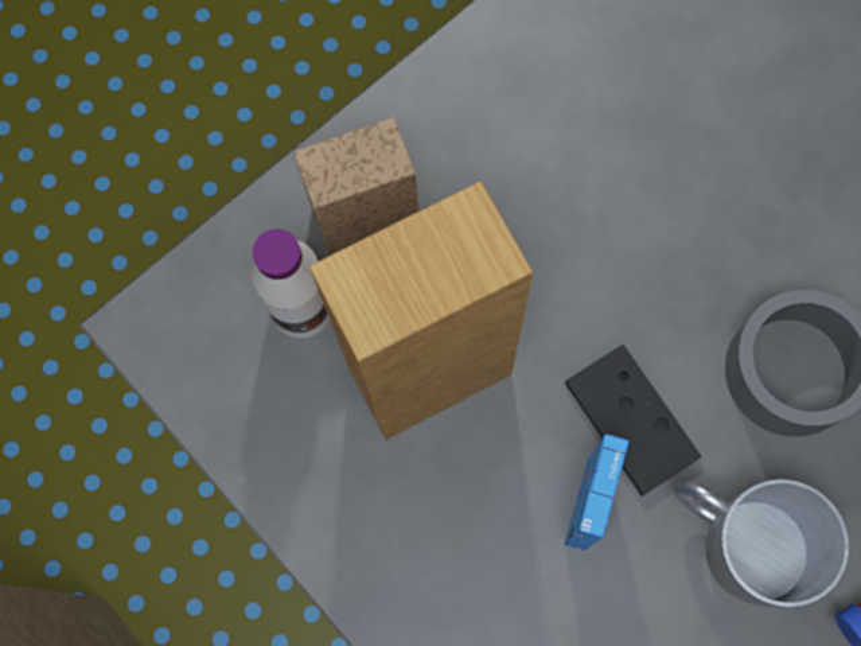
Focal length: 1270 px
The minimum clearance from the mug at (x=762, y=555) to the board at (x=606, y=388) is 2 centimetres.
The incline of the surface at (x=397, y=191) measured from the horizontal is 90 degrees.
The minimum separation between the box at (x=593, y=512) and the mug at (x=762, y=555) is 4 centimetres.
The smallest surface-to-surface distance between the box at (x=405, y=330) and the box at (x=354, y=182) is 7 centimetres.
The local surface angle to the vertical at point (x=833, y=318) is 1 degree.
